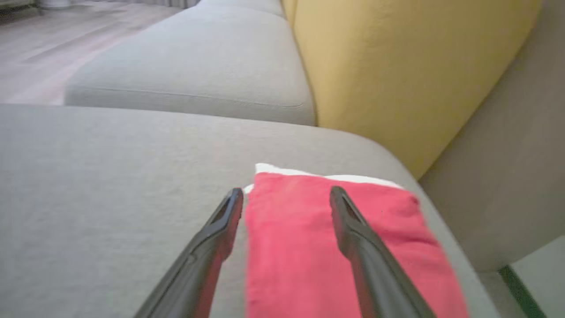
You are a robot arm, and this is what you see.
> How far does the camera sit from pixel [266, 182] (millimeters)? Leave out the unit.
192
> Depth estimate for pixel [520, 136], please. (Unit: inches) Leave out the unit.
15.2
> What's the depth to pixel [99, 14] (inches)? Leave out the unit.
82.3
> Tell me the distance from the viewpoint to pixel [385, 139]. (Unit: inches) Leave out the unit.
18.6
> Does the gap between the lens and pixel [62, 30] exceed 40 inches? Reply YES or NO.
YES
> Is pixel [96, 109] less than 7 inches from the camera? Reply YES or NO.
NO
